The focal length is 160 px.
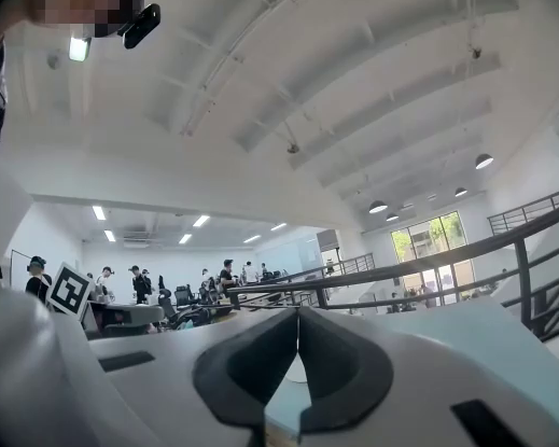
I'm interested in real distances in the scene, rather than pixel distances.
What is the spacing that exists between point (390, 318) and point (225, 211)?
8.047 ft

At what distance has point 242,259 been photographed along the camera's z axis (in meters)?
6.263

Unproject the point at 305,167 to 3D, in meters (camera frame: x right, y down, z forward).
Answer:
(0.679, -1.520, 4.244)

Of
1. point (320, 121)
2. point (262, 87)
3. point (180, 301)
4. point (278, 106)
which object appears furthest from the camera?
point (180, 301)

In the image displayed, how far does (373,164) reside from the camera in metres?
3.911

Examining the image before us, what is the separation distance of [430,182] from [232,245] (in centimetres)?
781.5

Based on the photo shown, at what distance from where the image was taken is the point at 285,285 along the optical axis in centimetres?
145.9

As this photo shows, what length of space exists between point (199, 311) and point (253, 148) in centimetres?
282.5

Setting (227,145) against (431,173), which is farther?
(431,173)

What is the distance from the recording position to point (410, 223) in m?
4.952

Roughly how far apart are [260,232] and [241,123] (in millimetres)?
3796

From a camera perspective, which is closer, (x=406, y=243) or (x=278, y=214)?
(x=278, y=214)

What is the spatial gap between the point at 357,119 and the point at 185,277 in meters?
7.429

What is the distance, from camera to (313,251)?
5298mm

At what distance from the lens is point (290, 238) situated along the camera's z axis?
573.9 cm

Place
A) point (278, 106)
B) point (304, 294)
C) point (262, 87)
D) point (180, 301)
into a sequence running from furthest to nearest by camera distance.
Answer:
1. point (180, 301)
2. point (304, 294)
3. point (278, 106)
4. point (262, 87)

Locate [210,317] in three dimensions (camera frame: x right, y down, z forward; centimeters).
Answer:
(-63.8, 83.4, 131.2)

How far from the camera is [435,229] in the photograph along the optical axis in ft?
14.655

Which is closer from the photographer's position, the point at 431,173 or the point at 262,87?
the point at 262,87

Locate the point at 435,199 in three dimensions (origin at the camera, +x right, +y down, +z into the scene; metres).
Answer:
(5.581, -0.917, 4.322)

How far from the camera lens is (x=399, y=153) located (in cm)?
354.2

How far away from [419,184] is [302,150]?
14.926 feet

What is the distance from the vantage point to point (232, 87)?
1.963 metres
